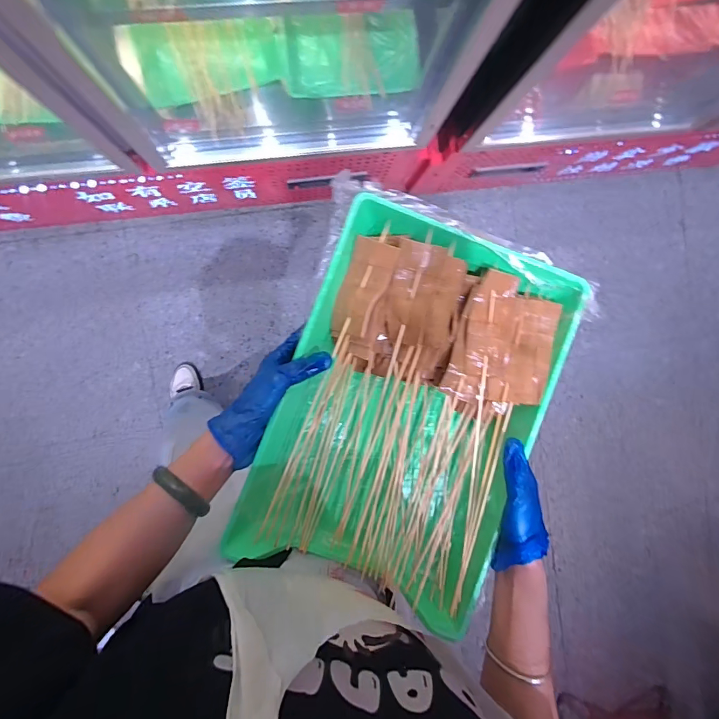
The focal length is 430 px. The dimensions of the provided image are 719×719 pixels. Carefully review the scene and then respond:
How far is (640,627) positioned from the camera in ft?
4.761

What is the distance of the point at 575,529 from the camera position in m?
1.434

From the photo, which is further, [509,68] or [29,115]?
[29,115]

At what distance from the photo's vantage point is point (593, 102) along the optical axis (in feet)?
3.209

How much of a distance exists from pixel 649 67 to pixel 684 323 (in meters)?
0.766

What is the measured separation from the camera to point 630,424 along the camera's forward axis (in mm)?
1409

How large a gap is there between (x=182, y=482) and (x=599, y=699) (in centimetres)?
170.2

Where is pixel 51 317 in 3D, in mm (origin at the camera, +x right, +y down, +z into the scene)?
(-901, -124, 1247)

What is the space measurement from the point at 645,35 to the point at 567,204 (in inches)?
20.31

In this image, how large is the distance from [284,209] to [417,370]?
937 mm

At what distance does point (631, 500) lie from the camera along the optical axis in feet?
4.724

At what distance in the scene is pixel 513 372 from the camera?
1.423 ft

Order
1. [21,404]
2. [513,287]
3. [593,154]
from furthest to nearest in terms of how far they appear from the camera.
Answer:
[21,404]
[593,154]
[513,287]

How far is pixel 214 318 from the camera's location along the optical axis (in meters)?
1.296

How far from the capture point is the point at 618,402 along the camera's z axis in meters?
1.397

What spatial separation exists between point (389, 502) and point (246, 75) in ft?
2.778

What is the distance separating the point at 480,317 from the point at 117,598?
16.08 inches

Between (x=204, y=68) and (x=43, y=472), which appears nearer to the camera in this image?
(x=204, y=68)

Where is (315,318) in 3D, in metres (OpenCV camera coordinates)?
(-0.045, -0.042, 0.433)

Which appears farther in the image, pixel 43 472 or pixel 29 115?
pixel 43 472

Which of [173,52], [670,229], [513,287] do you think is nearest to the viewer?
[513,287]

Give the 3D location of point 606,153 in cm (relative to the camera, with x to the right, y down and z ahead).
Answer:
(62.4, -51.9, 107.7)

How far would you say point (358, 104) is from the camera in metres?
0.869
